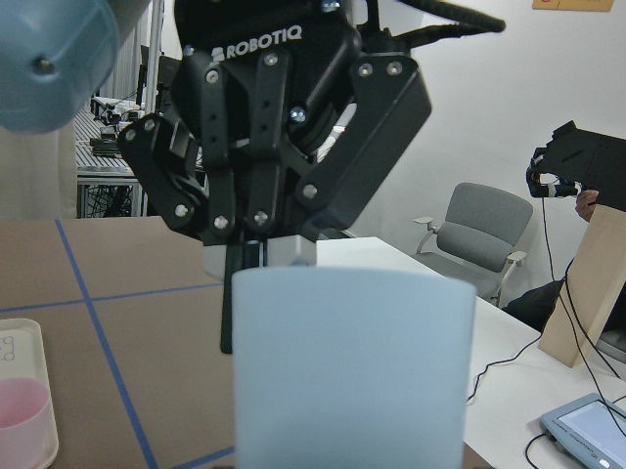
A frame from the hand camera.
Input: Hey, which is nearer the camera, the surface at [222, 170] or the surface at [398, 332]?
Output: The surface at [398, 332].
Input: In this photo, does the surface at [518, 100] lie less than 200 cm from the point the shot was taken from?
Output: No.
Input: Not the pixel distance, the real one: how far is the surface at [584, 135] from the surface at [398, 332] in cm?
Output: 116.2 cm.
